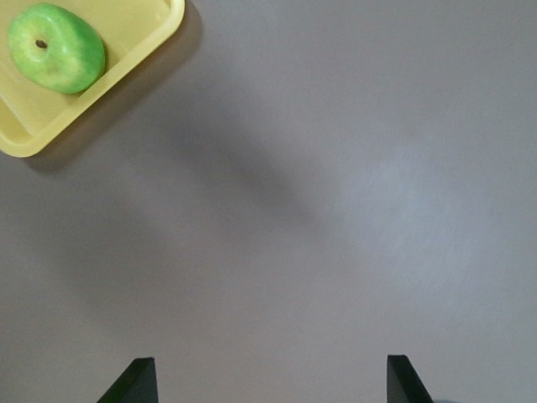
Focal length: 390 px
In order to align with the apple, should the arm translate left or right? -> left
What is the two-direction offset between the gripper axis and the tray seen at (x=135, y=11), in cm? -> left 16.1 cm; up 25.2 cm
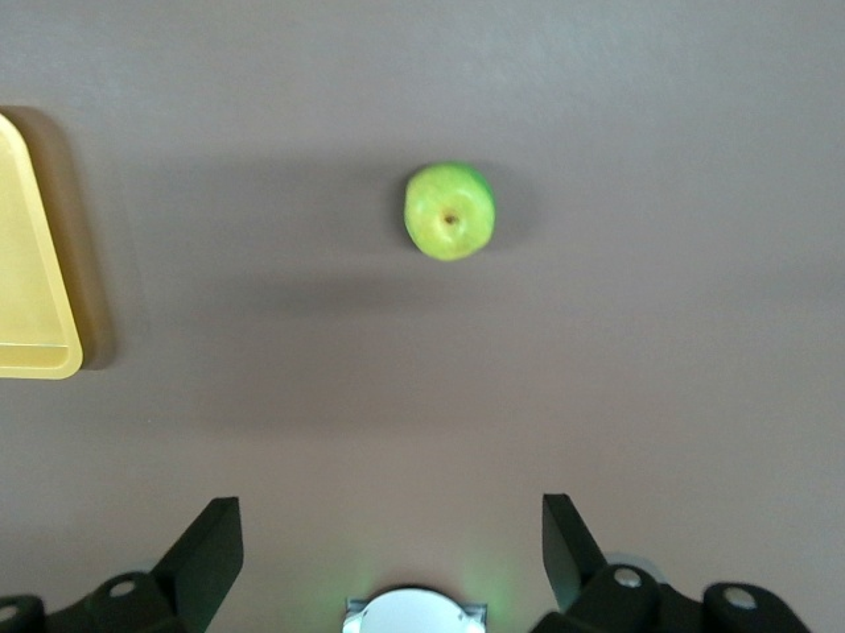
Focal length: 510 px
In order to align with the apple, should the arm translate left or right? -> right
